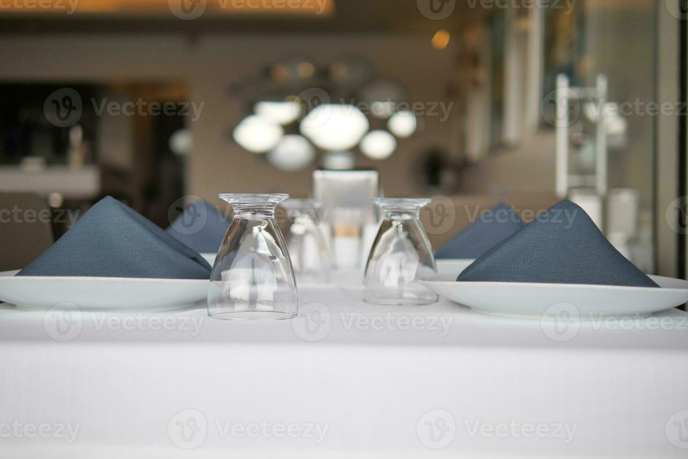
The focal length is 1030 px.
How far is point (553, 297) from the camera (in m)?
0.930
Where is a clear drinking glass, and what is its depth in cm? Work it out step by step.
Pixel: (253, 264)
Endpoints: (252, 318), (254, 194)
Apparent size = √((254 - 252)² + (318 - 194)²) = 124 px
True size ≈ 11.8 cm
Depth = focal length · true size / apparent size = 1030 · 11.8 / 124 = 98.0 cm
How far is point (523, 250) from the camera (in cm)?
100.4
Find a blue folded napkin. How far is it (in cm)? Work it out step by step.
Pixel: (556, 254)
Endpoints: (459, 274), (658, 285)
Apparent size = √((658 - 459)² + (285 - 274)²) = 199 px
True size ≈ 19.2 cm
Depth = focal length · true size / apparent size = 1030 · 19.2 / 199 = 99.4 cm
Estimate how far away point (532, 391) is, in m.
0.823
